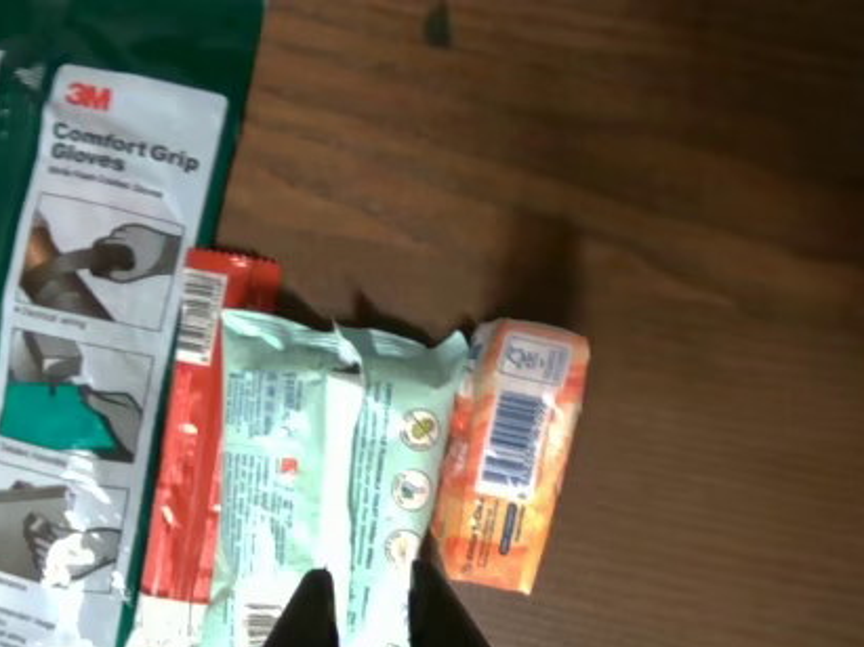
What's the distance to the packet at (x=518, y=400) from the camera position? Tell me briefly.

Depth: 18.6 centimetres.

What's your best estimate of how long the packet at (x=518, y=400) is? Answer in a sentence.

I'd say 7.3 centimetres.

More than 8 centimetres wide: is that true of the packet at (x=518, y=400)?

No.

